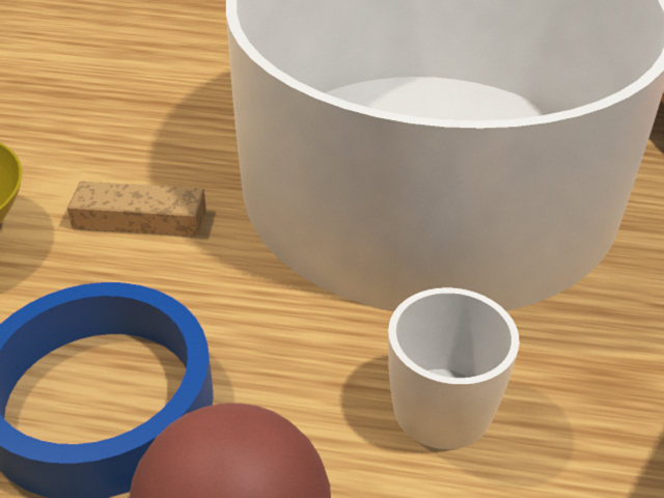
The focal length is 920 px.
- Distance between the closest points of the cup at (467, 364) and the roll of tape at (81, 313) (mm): 71
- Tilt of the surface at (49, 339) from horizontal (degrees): 90
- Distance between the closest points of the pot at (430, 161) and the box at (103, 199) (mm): 19
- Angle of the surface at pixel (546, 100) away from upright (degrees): 3
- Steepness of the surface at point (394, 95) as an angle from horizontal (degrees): 0
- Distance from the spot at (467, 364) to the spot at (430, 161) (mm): 88
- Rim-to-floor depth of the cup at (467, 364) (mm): 42
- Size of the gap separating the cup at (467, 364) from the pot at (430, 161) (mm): 26
